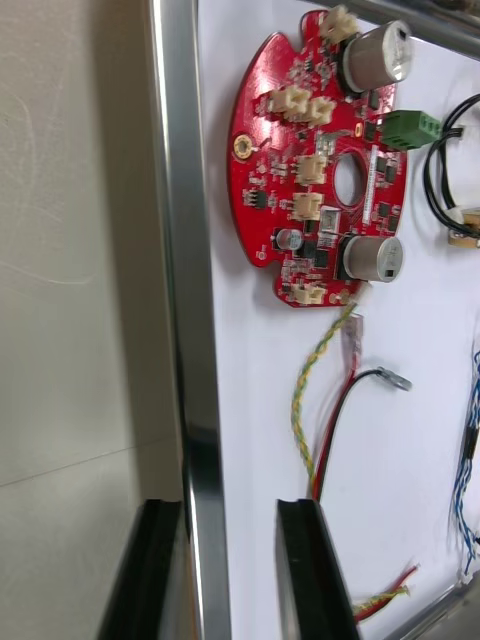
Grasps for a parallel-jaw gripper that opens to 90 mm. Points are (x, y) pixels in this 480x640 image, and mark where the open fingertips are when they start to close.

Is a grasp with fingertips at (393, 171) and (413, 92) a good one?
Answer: Yes

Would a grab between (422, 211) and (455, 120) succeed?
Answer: No

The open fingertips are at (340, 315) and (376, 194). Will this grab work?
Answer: Yes

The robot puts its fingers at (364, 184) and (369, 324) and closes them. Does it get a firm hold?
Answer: Yes

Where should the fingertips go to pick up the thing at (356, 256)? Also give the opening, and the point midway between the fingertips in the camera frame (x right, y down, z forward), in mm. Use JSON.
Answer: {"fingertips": [[359, 306], [370, 207]], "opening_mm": 39, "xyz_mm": [52, -24, 155]}

